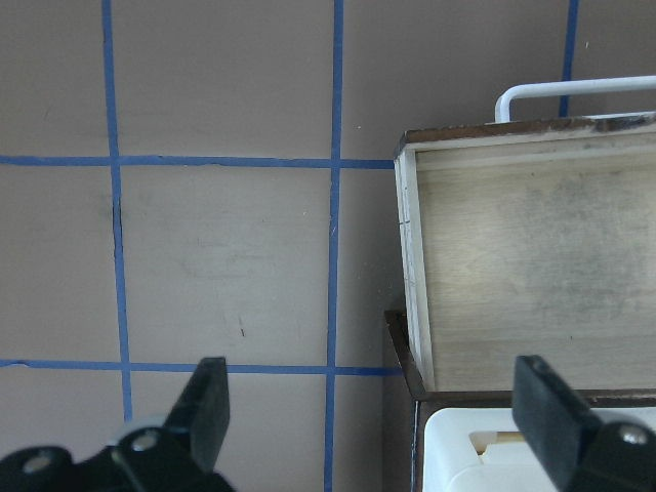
(1) What's the z-distance of pixel x=121, y=270 from the camera?
Options: 0.202 meters | 0.328 meters | 0.124 meters | 0.534 meters
Solution: 0.534 meters
(2) Let me know the depth of pixel x=588, y=178.
Options: 0.410 meters | 0.686 meters
Solution: 0.410 meters
(3) Depth reading at pixel x=59, y=436?
Options: 3.754 meters | 1.993 meters | 0.562 meters | 1.058 meters
Solution: 0.562 meters
(4) i need the depth for pixel x=572, y=418
Options: 0.106 meters | 0.056 meters | 0.199 meters
Solution: 0.106 meters
(5) What's the straight distance from pixel x=338, y=135 over to pixel x=42, y=380?
Options: 0.928 meters | 1.944 meters | 0.443 meters
Solution: 0.443 meters
